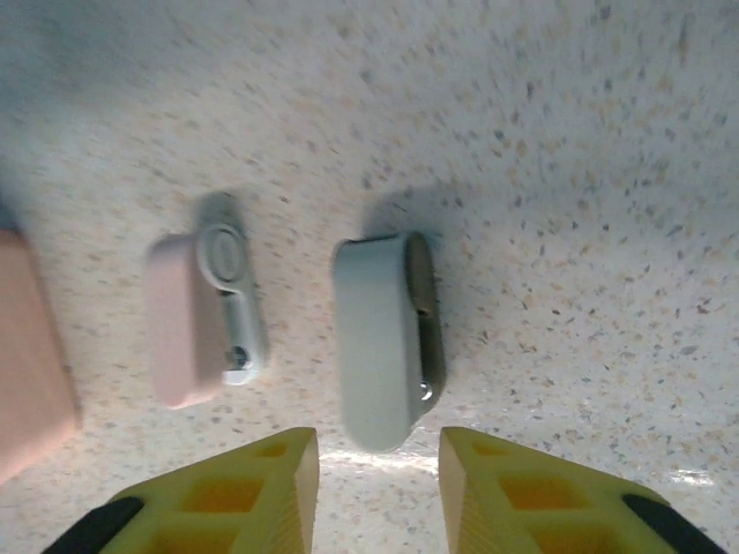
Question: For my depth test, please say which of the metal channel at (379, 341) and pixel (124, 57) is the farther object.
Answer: Pixel (124, 57).

